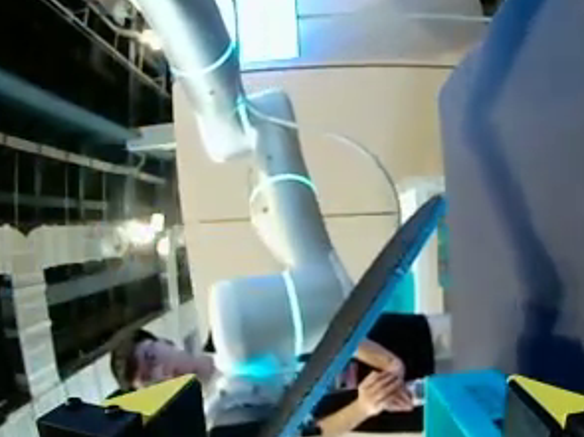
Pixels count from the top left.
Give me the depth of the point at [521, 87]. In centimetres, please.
Close to 54.7 centimetres.

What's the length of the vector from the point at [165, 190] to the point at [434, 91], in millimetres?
My estimate is 5318 millimetres.

